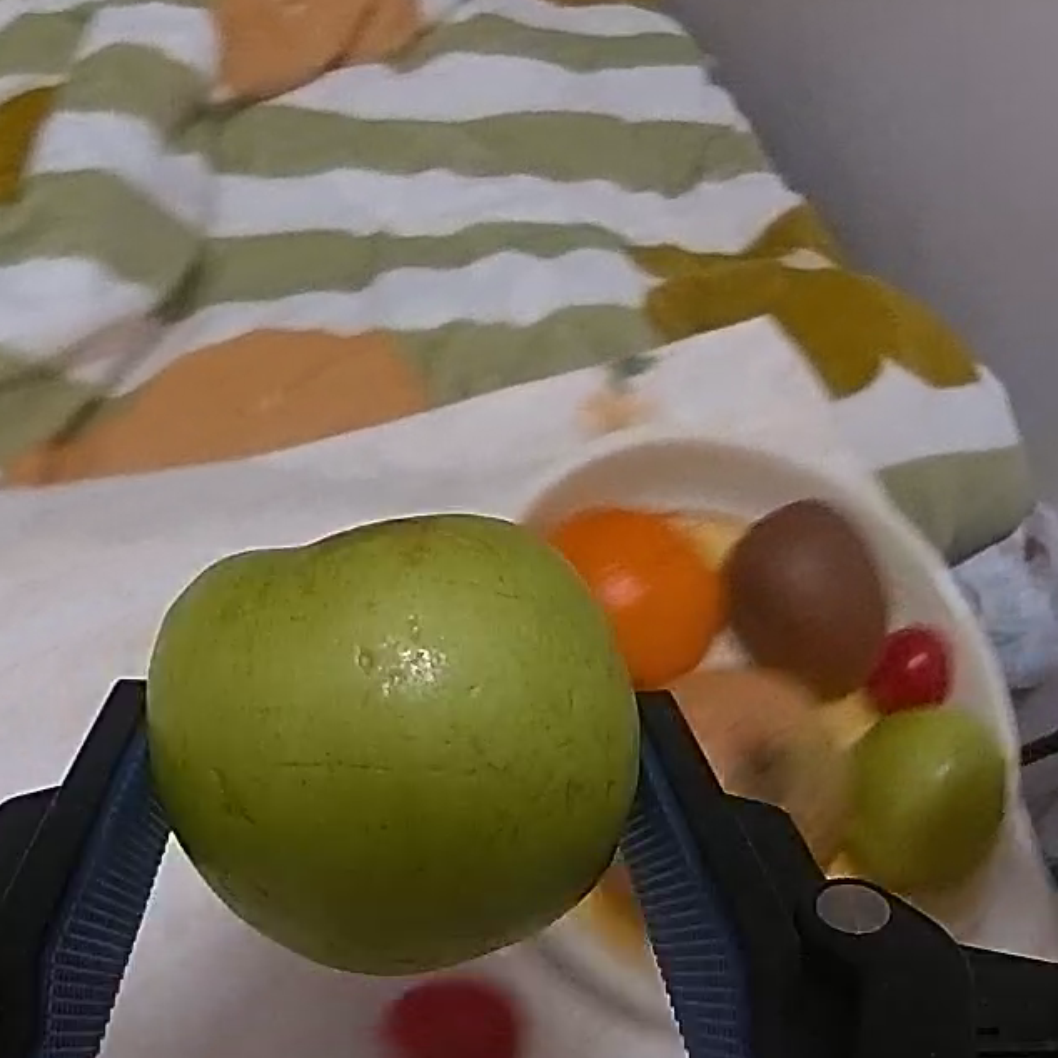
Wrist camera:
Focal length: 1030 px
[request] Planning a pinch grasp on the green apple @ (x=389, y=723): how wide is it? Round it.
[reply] 0.05 m.
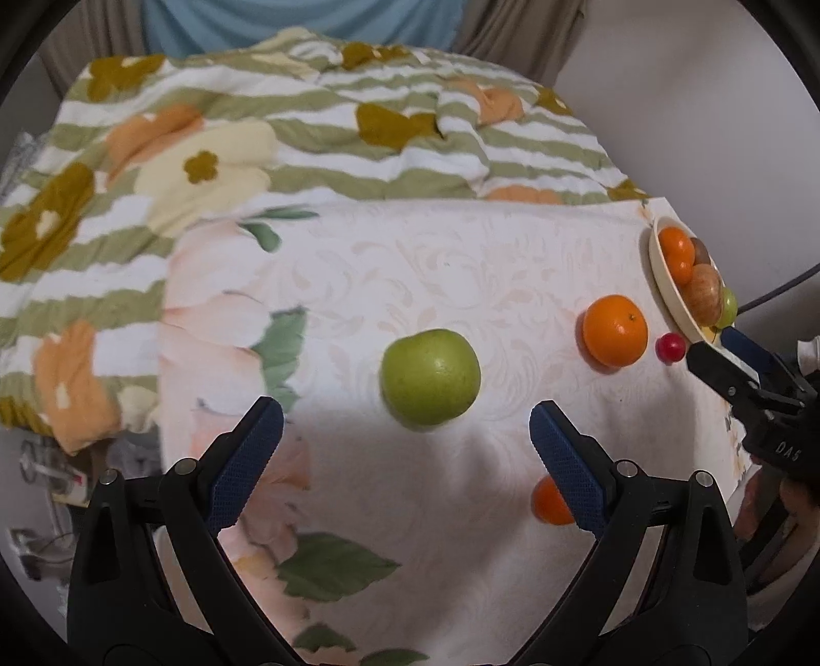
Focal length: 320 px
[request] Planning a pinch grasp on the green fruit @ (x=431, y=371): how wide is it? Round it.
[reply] 0.05 m.
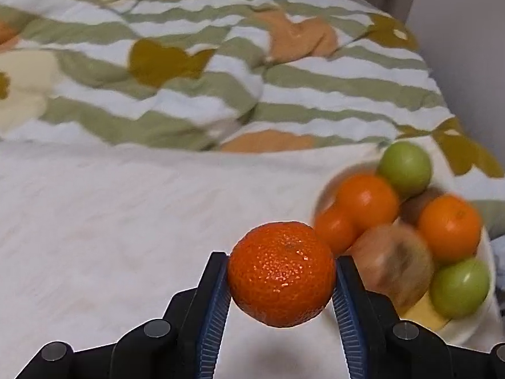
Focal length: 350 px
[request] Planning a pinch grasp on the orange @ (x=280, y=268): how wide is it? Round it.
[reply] 0.03 m.
